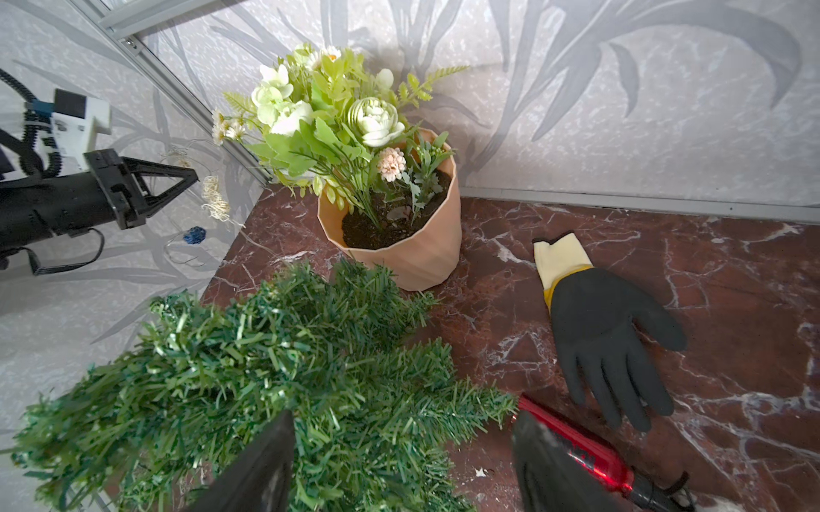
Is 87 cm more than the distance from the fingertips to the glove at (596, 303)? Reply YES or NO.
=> YES
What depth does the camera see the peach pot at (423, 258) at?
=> Around 38.1 cm
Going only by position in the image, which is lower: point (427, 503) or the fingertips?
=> Point (427, 503)
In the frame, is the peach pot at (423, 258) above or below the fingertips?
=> Above
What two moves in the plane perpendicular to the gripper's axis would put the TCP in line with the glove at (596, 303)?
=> Right 25.3 cm, down 12.8 cm
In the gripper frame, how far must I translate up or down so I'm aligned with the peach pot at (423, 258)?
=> Down 8.3 cm
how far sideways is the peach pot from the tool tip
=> Right 2.7 cm
